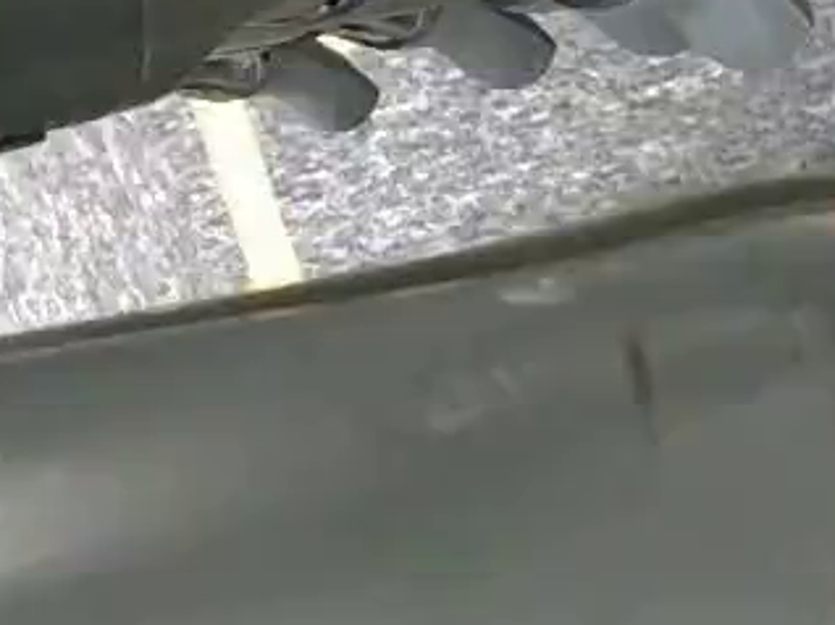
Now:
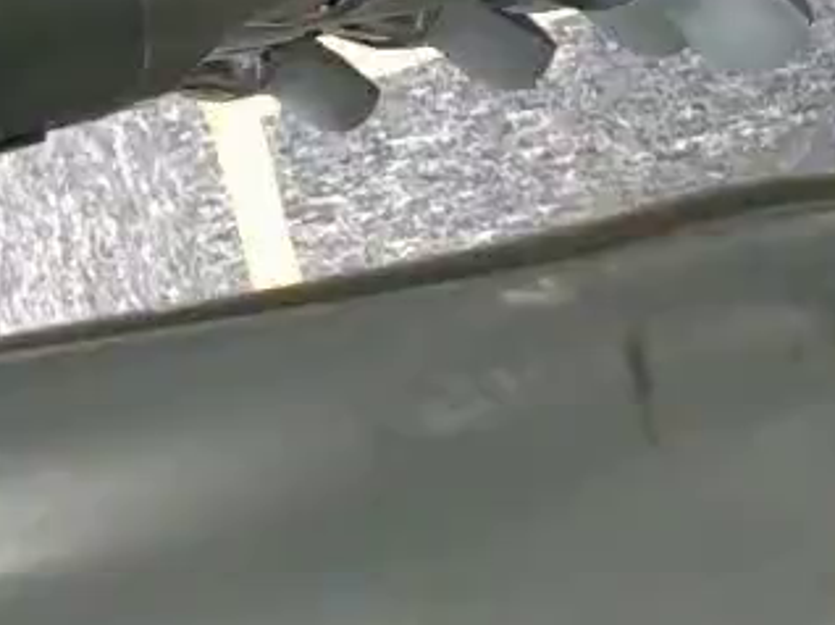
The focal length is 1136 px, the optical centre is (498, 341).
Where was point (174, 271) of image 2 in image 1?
[172, 260]
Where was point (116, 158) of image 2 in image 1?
[107, 153]
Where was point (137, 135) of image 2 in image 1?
[125, 127]
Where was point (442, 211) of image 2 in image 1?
[425, 178]
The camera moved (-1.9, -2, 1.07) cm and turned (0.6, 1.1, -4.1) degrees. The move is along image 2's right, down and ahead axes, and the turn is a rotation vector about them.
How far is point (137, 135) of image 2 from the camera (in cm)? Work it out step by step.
Match in image 1: (125, 127)
Lens distortion: small
Without the rotation = (125, 127) rotated by (-0.6, -1.1, 4.1) degrees = (117, 111)
Parallax in y = 111 - 135 = -24 px
Pixels from centre = 111 - 341 = -230 px
Depth = (focal length · move down - pixels from centre · move ahead) / parallax = (1136 · (-2) - (-230) · 1.07) / (-24) = (-2272 - (-246.1)) / (-24) = -2025.9 / (-24) = 84.4 cm
